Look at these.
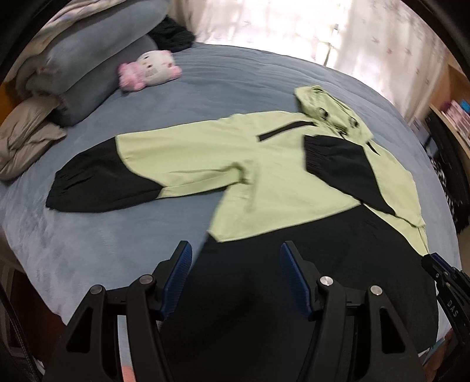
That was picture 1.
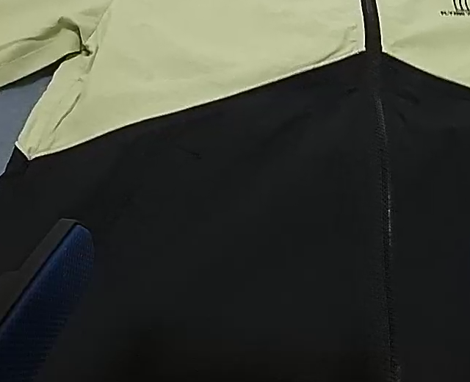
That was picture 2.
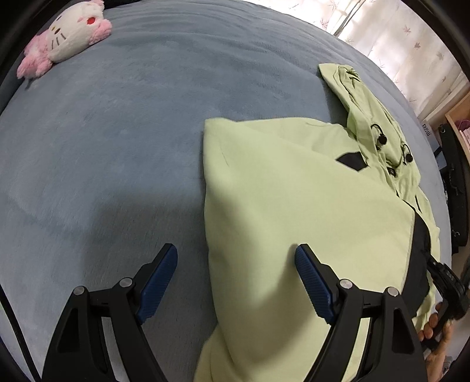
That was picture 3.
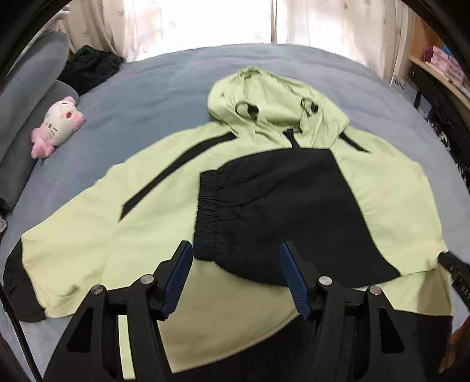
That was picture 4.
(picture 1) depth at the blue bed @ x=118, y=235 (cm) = 23.0
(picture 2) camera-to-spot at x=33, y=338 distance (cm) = 8.8
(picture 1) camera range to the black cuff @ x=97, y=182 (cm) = 26.8
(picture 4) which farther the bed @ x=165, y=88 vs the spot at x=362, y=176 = bed @ x=165, y=88
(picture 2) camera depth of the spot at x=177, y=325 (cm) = 26.7
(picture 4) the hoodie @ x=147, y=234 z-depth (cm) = 18.8
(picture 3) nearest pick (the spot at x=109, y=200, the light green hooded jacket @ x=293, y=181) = spot at x=109, y=200
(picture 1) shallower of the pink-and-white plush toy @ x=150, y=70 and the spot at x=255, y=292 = spot at x=255, y=292
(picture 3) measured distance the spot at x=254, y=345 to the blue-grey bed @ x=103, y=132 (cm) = 21.3
